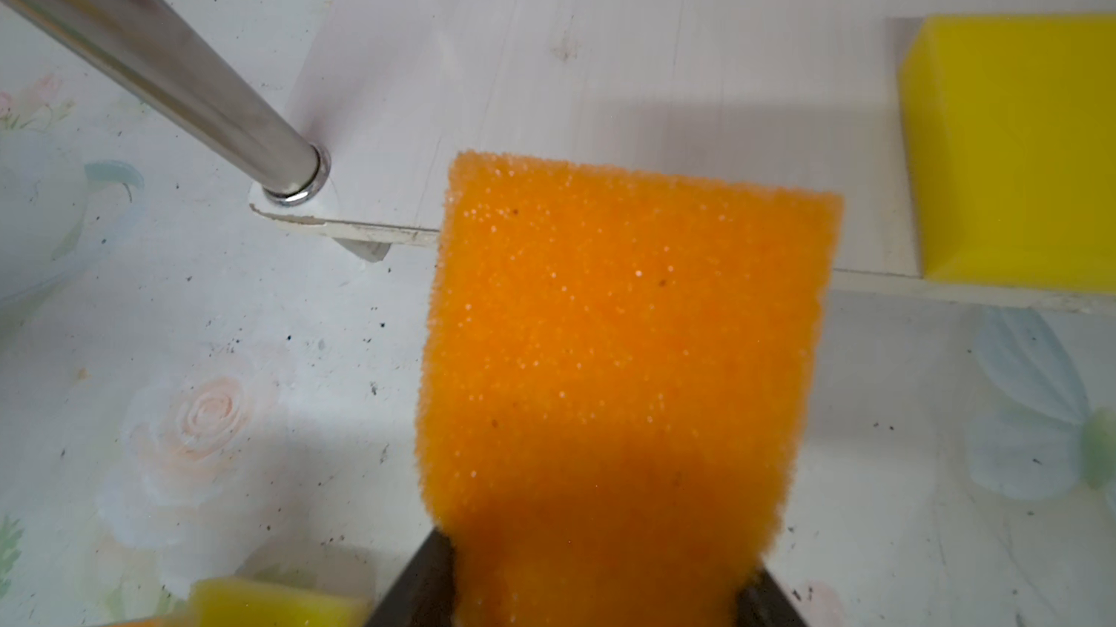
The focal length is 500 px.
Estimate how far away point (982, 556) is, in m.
0.195
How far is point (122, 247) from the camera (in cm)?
30.3
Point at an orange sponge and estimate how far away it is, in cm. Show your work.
Location: (623, 334)
Endpoints: (419, 411), (794, 457)
Size in pixels = sqrt((794 - 419)^2 + (457 - 411)^2) = 378 px
Actual size: about 6.4 cm
Depth = focal length * actual size / size in pixels = 500 * 6.4 / 378 = 8.5 cm
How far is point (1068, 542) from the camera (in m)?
0.193
